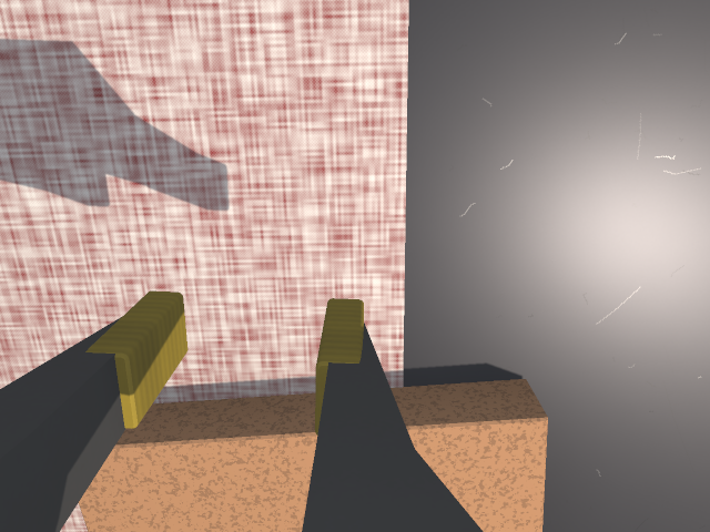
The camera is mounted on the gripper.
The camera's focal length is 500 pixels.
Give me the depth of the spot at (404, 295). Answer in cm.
Approx. 17.3 cm.
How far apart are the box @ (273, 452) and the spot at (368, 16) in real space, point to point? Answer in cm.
Approx. 13.9 cm.
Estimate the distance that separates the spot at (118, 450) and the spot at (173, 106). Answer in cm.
Approx. 11.3 cm.
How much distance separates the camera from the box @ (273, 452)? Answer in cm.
Approx. 16.6 cm.
